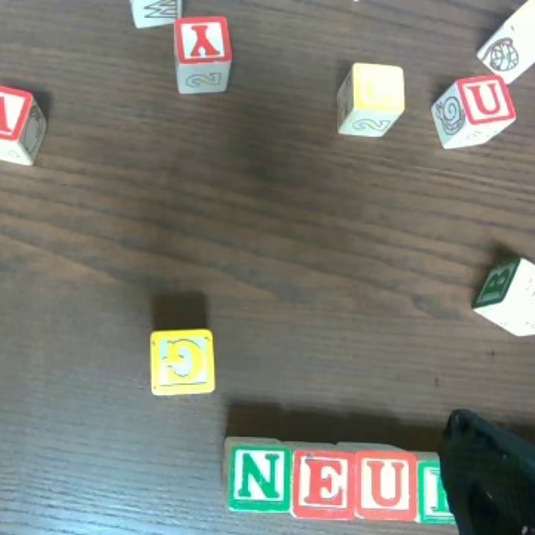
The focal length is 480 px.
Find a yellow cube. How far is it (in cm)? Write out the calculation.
Location: (182, 348)
Edge pixels: (181, 330), (183, 392)
Size in the image = sqrt((183 - 181)**2 + (392 - 330)**2) = 62 px
True size ~ 3.0 cm
Depth = focal length * true size / size in the image = 480 * 3.0 / 62 = 23.2 cm
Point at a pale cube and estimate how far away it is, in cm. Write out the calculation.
Location: (373, 86)
Edge pixels: (370, 64), (370, 135)
Size in the image = 135 - 64 = 71 px
True size ~ 4.1 cm
Depth = focal length * true size / size in the image = 480 * 4.1 / 71 = 27.7 cm
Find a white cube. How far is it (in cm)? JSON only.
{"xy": [531, 30], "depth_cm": 29.2}
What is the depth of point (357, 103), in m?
0.273
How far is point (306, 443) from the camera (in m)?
0.241
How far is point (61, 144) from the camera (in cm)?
28.6
